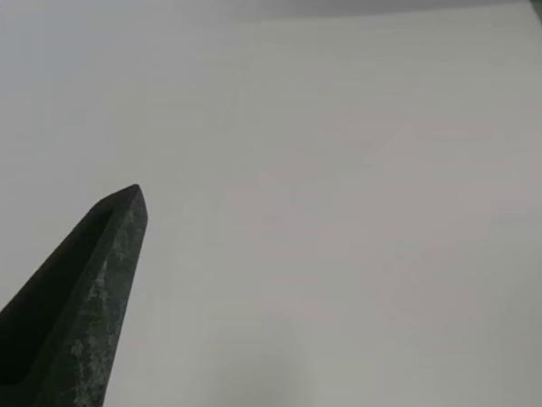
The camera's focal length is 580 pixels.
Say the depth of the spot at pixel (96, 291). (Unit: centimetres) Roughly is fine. 10 centimetres
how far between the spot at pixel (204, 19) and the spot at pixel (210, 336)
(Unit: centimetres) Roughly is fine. 26 centimetres
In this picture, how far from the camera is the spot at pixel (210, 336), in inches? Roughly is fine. 11 inches
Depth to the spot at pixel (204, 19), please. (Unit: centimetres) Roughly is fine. 45 centimetres
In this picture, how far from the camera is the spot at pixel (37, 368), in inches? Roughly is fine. 3 inches
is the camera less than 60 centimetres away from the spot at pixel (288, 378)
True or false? True
